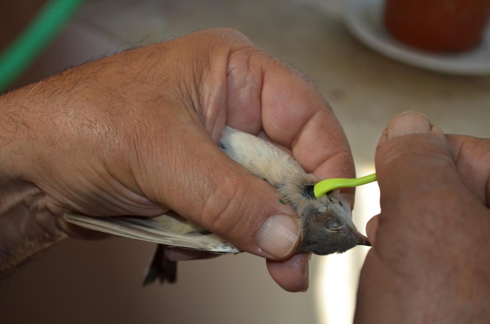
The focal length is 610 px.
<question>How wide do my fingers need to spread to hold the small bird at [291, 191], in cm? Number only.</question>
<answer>4.2</answer>
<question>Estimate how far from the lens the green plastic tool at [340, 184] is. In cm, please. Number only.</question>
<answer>21.7</answer>
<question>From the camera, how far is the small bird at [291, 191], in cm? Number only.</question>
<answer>23.0</answer>
